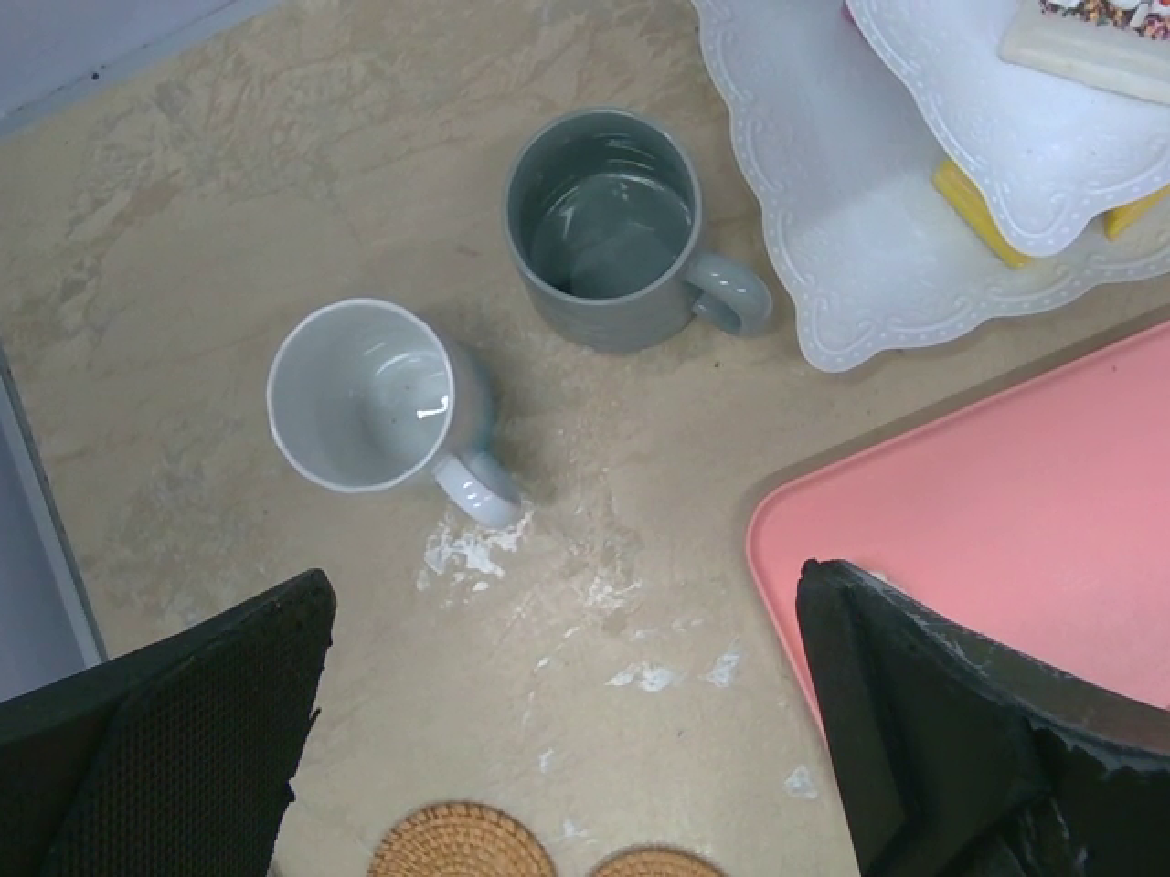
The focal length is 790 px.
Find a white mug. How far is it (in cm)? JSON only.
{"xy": [377, 388], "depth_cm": 42.9}
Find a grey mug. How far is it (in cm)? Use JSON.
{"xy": [604, 200], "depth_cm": 40.6}
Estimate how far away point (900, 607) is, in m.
0.11
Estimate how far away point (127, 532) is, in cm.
44.8
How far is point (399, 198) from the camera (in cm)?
44.3
